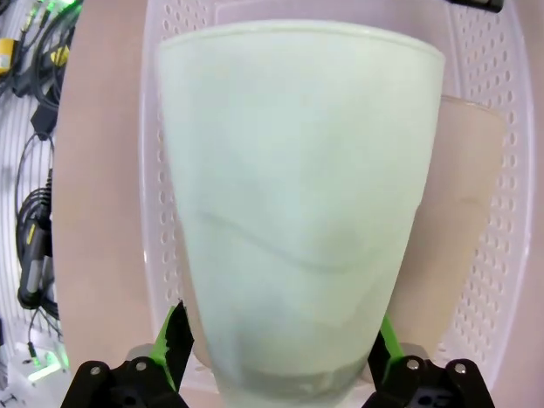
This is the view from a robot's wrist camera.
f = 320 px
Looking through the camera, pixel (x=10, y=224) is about 49 cm away.
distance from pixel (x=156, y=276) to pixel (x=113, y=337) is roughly 16 cm
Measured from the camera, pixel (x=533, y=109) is 18 cm away.
